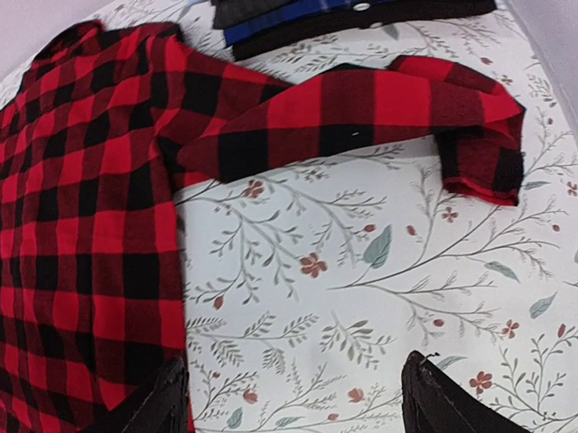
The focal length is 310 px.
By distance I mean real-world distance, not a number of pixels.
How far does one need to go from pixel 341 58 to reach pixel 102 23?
14.96 inches

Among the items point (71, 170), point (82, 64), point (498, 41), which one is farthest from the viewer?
point (82, 64)

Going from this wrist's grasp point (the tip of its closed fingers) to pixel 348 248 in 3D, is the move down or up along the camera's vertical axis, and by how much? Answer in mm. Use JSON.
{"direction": "up", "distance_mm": 28}

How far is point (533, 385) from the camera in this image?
166 mm

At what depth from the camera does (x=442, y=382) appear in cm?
6.9

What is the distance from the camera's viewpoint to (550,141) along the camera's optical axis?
0.654 feet

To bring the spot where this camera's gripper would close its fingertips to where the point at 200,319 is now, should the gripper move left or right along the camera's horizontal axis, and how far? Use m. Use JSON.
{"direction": "left", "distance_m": 0.073}

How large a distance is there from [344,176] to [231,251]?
104 millimetres

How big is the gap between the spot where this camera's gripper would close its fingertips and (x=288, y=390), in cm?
13.9

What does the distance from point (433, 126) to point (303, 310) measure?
158mm

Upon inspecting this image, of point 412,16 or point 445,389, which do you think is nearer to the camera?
point 445,389

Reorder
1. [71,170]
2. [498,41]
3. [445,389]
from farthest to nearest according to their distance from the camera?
[71,170], [498,41], [445,389]

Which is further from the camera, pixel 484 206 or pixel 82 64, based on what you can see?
pixel 82 64

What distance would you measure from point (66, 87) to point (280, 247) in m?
0.370

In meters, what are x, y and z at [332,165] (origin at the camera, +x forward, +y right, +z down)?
(0.234, 0.032, -0.038)

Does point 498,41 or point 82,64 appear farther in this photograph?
point 82,64

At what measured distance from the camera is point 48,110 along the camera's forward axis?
0.320m

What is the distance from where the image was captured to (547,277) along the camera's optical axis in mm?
181

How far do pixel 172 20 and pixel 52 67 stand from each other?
0.227 metres

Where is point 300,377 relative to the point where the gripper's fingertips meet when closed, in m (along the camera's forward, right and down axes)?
(0.114, 0.006, 0.069)

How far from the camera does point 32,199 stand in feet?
0.961

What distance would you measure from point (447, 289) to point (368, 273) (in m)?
0.061

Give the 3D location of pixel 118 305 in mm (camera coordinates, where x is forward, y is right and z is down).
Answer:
(243, -157, 83)

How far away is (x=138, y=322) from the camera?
23.7 cm

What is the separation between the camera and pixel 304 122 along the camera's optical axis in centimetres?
21.3

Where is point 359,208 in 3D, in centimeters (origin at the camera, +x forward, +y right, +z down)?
(22.3, 5.1, -0.4)

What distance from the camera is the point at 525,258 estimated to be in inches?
7.45
